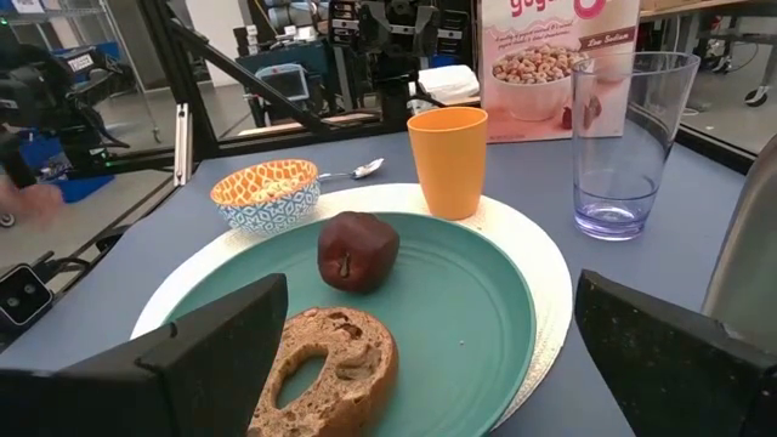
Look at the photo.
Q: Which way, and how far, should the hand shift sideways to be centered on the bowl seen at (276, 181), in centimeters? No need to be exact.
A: The horizontal offset in the image from the tool tip to the bowl seen at (276, 181) is 15 centimeters to the left.
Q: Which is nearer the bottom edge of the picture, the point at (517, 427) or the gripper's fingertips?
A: The point at (517, 427) is closer to the bottom edge than the gripper's fingertips.
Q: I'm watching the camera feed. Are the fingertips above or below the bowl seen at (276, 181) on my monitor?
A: In the picture, the fingertips are below the bowl seen at (276, 181).
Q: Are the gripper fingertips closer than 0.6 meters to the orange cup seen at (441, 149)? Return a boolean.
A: True
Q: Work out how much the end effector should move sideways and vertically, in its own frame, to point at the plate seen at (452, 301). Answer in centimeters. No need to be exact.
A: To line the gripper up with the plate seen at (452, 301) in its own frame, it should move 3 centimeters to the right and 10 centimeters down.
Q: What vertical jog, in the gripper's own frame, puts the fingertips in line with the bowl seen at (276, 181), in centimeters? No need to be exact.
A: The gripper's vertical error to the bowl seen at (276, 181), expressed in its own frame, is 7 centimeters down.
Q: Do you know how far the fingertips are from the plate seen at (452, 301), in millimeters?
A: Right now, the plate seen at (452, 301) is 194 millimeters from the gripper tips.
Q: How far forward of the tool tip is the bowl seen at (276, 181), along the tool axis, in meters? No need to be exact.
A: Along the gripper's pointing direction, the bowl seen at (276, 181) lies ahead of the fingertips by 0.37 meters.
